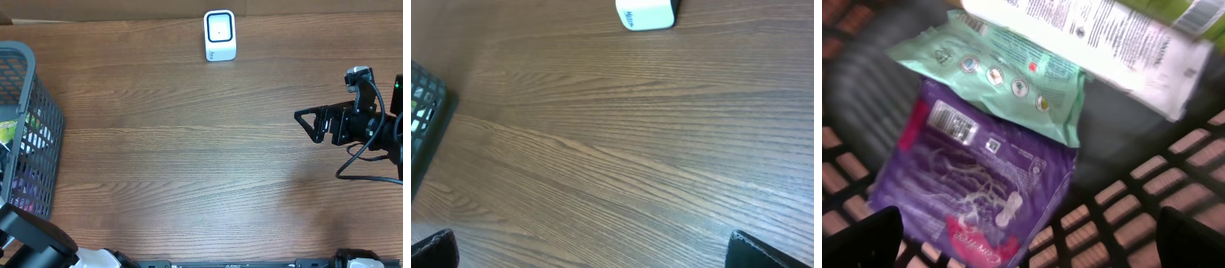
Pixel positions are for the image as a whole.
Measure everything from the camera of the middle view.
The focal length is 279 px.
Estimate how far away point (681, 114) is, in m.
0.386
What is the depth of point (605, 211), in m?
0.394
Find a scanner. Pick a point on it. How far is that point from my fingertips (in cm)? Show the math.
Where the fingertips would meet: pixel (589, 245), depth ~ 9.5 cm
Scanner: pixel (645, 8), depth ~ 42.1 cm
Ahead = object depth - fingertip depth = 42.1 - 9.5 = 32.6 cm
Right of the fingertips ~ 8.4 cm
Down from the fingertips ~ -24.1 cm
Distance = sqrt(ahead**2 + right**2 + down**2) = sqrt(32.6**2 + 8.4**2 + (-24.1)**2) = 41.4 cm
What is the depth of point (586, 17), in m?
0.555
